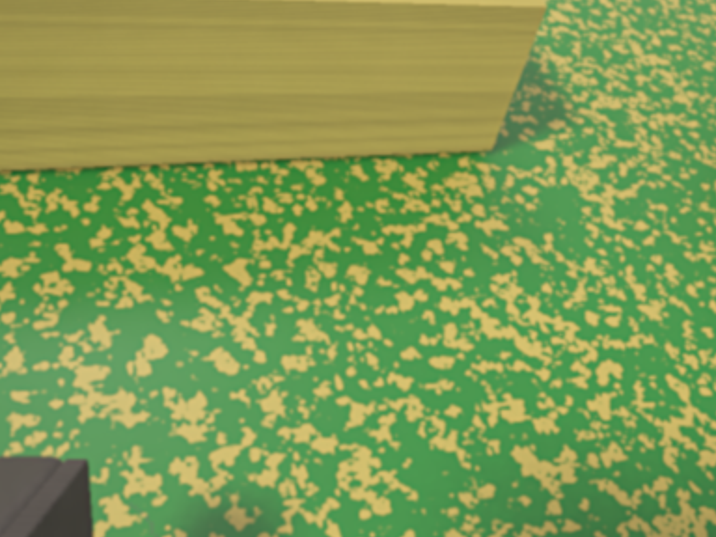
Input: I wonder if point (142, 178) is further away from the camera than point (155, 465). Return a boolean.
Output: True
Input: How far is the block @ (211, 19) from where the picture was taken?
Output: About 14.1 centimetres
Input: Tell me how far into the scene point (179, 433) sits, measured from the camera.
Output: About 12.8 centimetres
